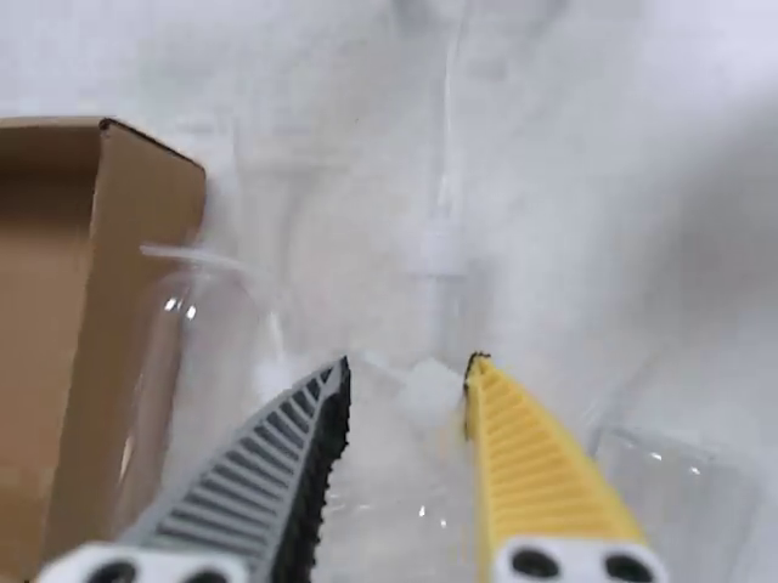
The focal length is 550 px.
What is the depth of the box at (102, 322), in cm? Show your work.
Physical size ≈ 16.5 cm
Edge pixels: (102, 119), (102, 537)
Size in pixels = 537 - 119 = 418 px
Distance from the camera = focal length × physical size / size in pixels = 550 × 16.5 / 418 = 21.7 cm
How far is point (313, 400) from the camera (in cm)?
11.7
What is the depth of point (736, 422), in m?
0.16
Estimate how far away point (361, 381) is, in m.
0.20
